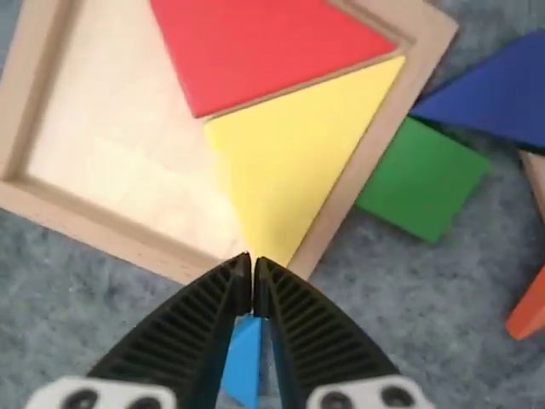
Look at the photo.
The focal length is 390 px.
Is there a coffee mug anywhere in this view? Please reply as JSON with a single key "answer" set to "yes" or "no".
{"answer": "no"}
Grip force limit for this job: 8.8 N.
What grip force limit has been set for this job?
The grip force limit is 8.8 N.
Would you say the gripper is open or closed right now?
Closed, or nearly so
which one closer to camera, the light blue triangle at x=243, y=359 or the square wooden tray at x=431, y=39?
It looks like the square wooden tray is nearer.
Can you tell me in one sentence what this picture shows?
A black two-fingered gripper is over a wooden tray puzzle on a mottled grey surface, with some coloured shapes inside the tray and others lying around it.
